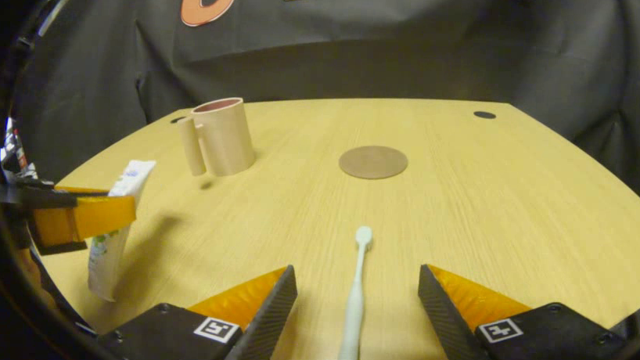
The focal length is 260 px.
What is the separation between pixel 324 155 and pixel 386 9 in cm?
49.5

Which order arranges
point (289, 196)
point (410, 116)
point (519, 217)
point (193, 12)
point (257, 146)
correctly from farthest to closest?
point (193, 12), point (410, 116), point (257, 146), point (289, 196), point (519, 217)

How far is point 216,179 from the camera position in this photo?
1.036 ft

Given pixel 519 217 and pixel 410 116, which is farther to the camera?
pixel 410 116

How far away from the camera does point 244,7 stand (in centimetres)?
57.6

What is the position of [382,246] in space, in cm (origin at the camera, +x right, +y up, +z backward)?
(4.7, -6.1, -18.9)

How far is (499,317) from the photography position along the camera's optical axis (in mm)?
72

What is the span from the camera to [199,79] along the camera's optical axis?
735mm

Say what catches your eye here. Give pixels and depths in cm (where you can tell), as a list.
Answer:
- round brown coaster (373,162): 31.3 cm
- toothpaste tube (106,262)
- cup (220,137): 28.7 cm
- pale toothbrush (351,325): 12.8 cm

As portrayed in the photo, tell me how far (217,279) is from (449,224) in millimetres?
201

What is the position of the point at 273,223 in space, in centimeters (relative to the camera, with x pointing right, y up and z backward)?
(-4.4, -4.6, -23.0)

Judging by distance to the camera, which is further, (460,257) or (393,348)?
(460,257)

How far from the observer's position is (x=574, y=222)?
15.1 cm

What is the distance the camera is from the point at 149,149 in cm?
46.9

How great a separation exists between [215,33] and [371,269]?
0.859 meters

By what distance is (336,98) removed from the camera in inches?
26.40

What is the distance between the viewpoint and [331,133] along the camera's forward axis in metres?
0.423

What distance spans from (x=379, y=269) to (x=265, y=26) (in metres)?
0.758
